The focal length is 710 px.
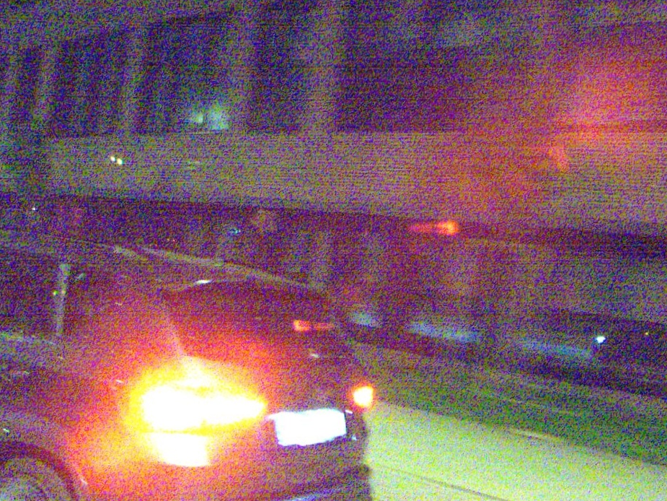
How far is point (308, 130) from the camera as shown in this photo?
1515 cm

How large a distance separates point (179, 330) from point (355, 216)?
1378 cm

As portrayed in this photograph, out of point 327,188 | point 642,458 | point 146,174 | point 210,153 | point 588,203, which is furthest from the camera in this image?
point 146,174

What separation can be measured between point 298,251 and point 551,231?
25.6 feet

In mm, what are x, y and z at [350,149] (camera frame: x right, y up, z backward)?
(355, 1932, -14383)

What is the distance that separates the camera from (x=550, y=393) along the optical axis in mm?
10807

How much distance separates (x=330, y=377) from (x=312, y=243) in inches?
572

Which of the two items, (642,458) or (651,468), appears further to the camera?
(642,458)

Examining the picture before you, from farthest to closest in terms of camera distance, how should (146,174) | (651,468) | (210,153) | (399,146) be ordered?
1. (146,174)
2. (210,153)
3. (399,146)
4. (651,468)

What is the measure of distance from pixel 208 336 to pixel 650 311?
13.1 m

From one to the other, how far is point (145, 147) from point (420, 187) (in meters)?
8.33

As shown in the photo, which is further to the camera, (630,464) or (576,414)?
(576,414)

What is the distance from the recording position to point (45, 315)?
144 inches

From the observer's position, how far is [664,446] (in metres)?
7.88

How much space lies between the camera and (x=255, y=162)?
15999 millimetres

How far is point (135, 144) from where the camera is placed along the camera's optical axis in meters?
18.8

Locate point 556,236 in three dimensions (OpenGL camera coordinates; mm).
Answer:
(4270, 250, -13545)

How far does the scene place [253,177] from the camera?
16.0 metres

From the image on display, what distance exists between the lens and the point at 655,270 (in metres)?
14.0

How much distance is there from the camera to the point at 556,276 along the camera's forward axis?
1516 cm

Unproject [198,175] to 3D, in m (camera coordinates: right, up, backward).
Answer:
(-3.18, 1.70, -17.10)

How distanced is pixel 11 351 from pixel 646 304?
13323 millimetres

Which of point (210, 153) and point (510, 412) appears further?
point (210, 153)
